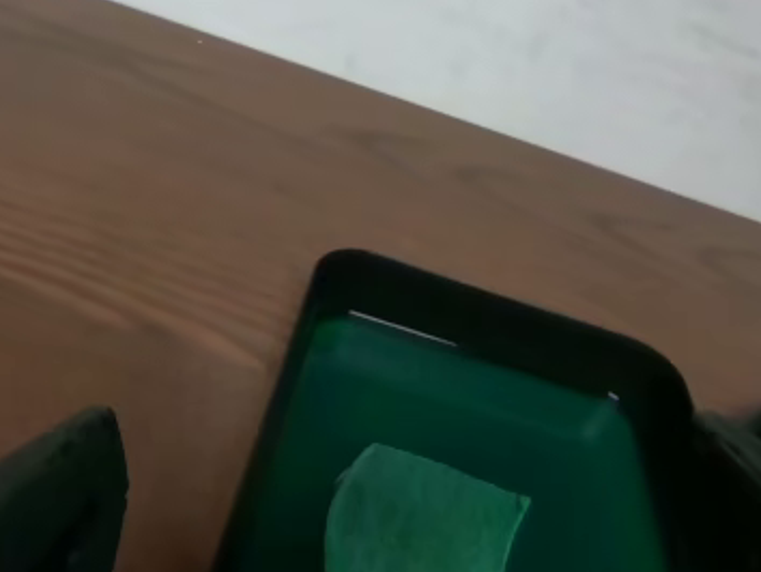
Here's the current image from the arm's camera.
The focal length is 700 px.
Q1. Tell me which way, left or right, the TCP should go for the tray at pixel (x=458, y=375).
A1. right

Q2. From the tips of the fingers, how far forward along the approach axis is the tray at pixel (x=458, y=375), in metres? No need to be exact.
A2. 0.21

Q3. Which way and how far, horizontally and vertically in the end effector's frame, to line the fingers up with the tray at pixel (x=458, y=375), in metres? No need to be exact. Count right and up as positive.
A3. (0.03, -0.16)

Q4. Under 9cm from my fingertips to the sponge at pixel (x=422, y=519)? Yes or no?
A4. No.

